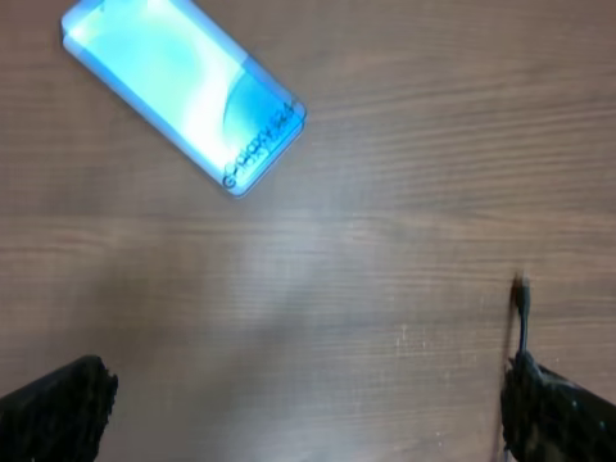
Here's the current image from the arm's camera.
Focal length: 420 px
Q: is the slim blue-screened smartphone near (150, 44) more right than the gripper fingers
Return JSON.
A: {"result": false}
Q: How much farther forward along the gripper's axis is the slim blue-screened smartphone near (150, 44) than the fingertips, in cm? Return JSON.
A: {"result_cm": 22}
